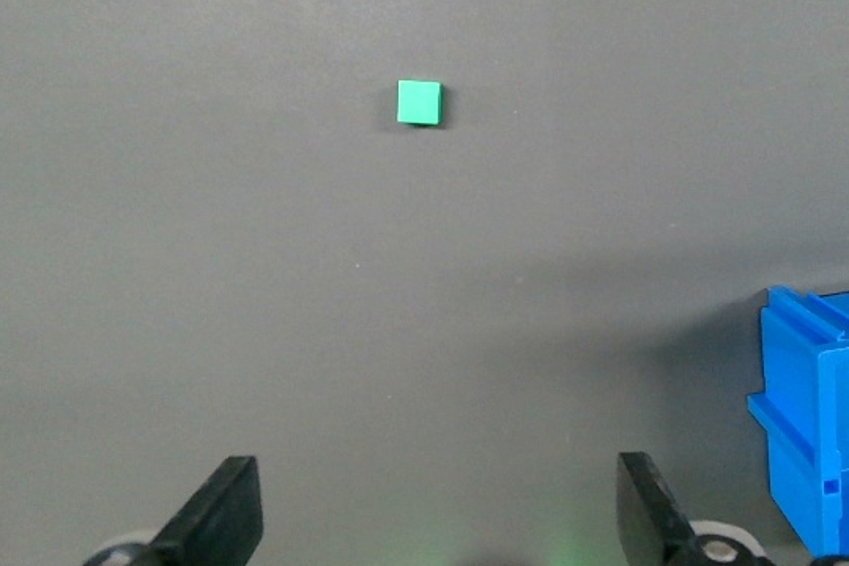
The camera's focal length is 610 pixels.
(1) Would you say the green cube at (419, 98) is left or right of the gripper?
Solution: Left
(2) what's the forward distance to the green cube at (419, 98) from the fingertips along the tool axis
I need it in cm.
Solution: 39.6cm
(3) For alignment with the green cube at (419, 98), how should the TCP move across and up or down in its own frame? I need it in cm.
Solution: Left by 4.3cm / up by 17.5cm
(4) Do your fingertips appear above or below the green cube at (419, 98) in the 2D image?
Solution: Below
